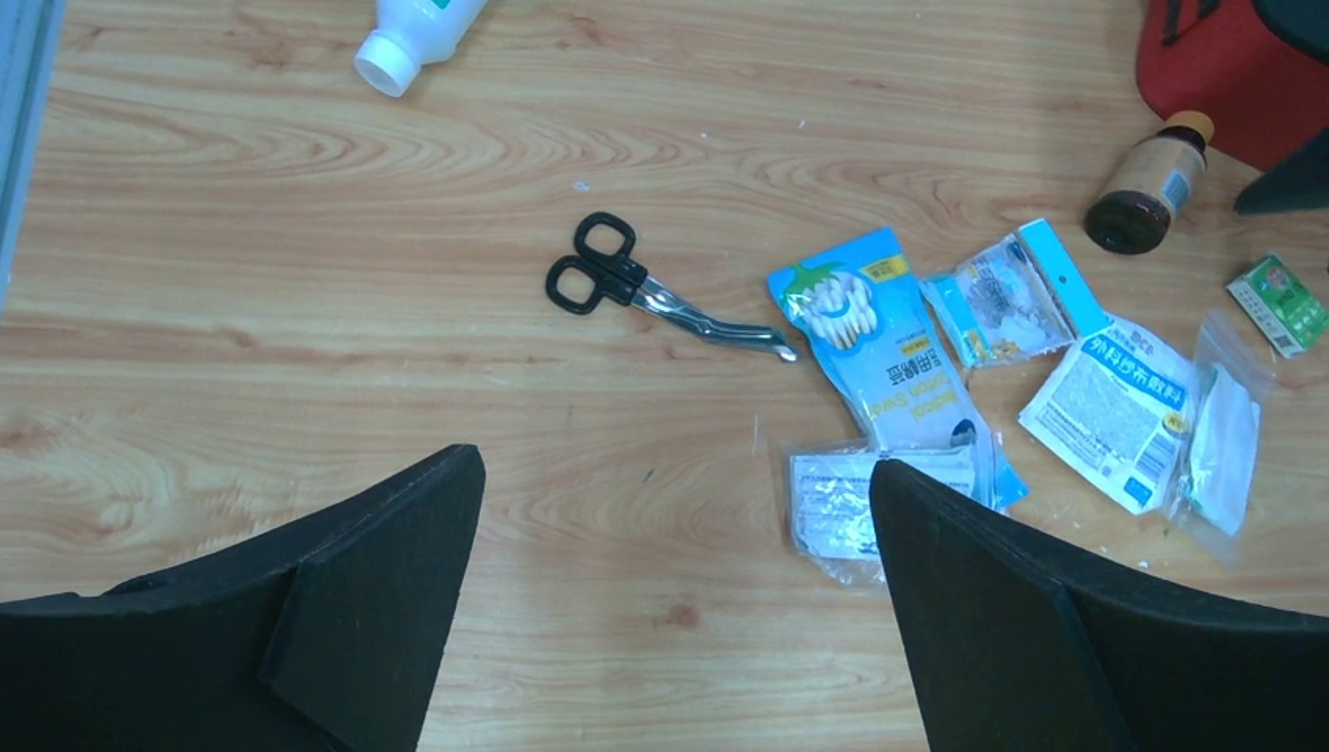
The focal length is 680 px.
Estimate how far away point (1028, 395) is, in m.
0.407
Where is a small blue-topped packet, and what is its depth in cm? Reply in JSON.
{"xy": [1013, 301], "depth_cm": 39.8}
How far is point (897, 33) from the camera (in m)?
0.448
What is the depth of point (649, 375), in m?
0.376
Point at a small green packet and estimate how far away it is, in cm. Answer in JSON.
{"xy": [1281, 304], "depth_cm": 42.5}
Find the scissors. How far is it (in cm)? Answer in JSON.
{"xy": [621, 278], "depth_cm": 38.0}
